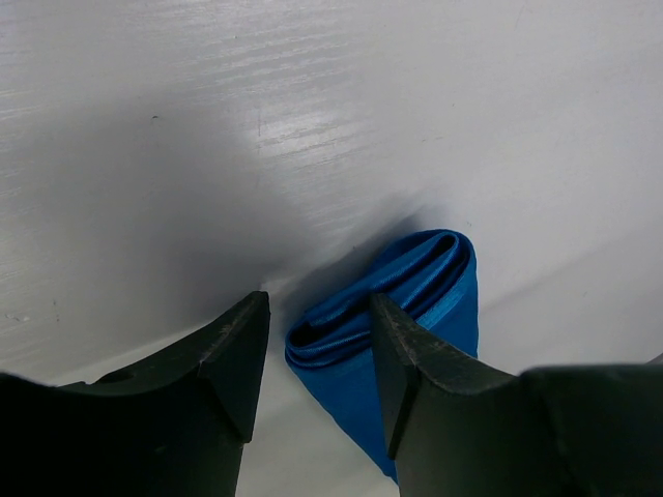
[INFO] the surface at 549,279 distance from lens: 25.9 cm
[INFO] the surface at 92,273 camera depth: 11.5 cm
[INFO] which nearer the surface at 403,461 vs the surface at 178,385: the surface at 178,385
